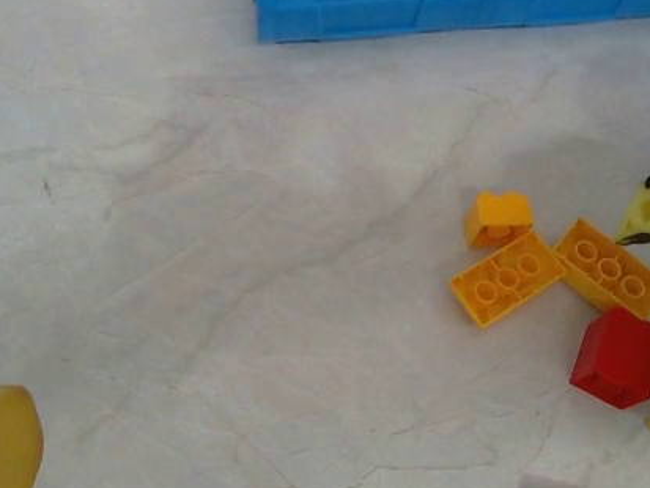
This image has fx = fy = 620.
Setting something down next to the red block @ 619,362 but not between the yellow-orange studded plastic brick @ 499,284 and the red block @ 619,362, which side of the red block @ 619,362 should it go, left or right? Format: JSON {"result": "right"}
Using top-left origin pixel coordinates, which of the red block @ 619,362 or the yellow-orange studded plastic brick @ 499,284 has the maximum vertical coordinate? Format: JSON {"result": "the red block"}
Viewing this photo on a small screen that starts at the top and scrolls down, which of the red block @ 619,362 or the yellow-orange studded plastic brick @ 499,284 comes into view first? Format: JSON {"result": "the yellow-orange studded plastic brick"}
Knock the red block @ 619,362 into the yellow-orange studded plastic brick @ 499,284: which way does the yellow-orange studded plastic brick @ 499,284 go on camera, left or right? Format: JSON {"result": "left"}
